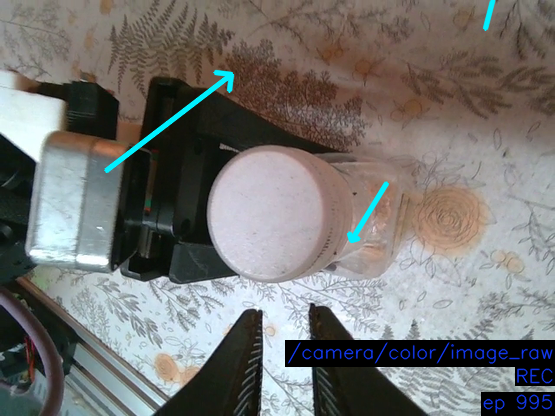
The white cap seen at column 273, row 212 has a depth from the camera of 9.4 cm.
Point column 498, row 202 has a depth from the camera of 20.9 cm.
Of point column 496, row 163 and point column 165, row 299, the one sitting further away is point column 165, row 299.
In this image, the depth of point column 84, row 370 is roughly 38.5 cm.
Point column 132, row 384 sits 35.2 cm from the camera.
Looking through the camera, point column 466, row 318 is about 21.9 cm away.
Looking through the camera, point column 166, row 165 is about 15.8 cm away.
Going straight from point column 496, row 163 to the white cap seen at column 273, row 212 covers 18.1 cm.
